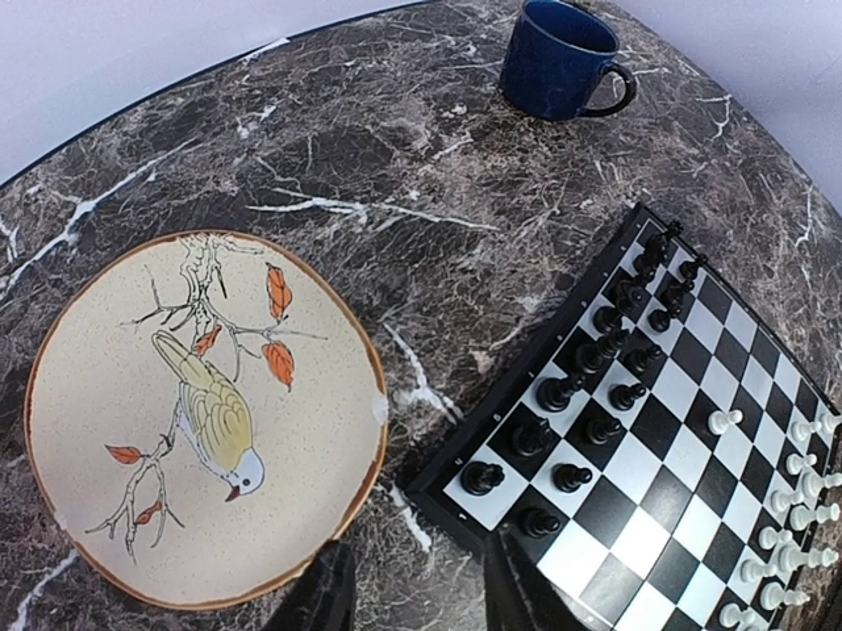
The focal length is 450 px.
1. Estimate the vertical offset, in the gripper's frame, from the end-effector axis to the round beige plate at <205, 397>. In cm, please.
4.1 down
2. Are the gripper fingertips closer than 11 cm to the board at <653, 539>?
no
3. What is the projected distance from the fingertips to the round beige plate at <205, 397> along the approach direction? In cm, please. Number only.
12.1
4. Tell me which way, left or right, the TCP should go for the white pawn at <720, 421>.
right
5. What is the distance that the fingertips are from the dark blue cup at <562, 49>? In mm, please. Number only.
348
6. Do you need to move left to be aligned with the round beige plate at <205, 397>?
yes
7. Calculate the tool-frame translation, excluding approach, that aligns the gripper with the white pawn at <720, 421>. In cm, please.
19.7 right, 7.1 down
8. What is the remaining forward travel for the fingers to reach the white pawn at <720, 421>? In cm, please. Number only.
12.9
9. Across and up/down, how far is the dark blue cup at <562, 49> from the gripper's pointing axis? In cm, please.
11.4 right, 15.7 up
